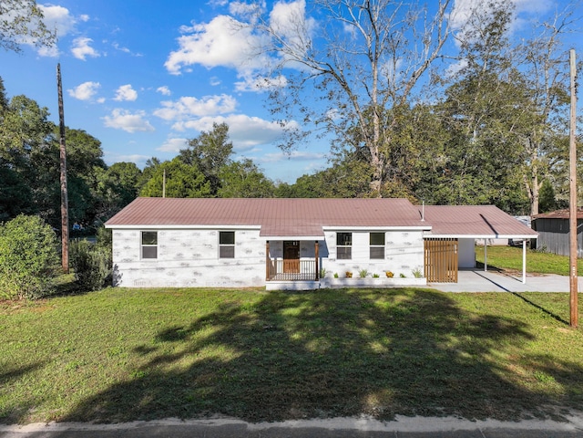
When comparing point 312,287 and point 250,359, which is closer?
point 250,359

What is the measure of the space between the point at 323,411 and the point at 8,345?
724 cm

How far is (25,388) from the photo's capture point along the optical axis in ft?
18.8

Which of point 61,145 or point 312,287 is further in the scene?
point 61,145

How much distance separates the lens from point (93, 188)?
42906 mm

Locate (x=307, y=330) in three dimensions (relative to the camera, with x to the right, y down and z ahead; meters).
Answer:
(0.40, 2.82, 8.77)

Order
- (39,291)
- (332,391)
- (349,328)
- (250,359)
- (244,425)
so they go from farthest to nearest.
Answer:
(39,291) → (349,328) → (250,359) → (332,391) → (244,425)

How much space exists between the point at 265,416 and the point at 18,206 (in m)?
31.2

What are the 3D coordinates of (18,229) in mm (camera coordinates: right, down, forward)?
(-9069, 348, 11555)

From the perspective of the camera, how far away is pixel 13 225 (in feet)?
39.0

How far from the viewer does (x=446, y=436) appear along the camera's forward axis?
14.7 feet

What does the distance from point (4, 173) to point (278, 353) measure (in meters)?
29.2

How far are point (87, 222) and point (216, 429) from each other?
4859 cm

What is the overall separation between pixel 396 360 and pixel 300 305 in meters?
4.89

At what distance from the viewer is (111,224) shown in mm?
14062

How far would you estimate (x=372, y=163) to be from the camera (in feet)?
82.6

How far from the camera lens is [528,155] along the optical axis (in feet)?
98.0

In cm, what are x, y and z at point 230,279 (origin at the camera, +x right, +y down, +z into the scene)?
(-253, 253, 1450)

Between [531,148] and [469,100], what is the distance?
7322 millimetres

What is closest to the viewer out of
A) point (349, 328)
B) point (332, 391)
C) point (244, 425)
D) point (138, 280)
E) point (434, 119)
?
point (244, 425)

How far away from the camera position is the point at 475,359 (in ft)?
23.0

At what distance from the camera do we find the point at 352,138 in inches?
1048

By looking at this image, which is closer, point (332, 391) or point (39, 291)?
point (332, 391)
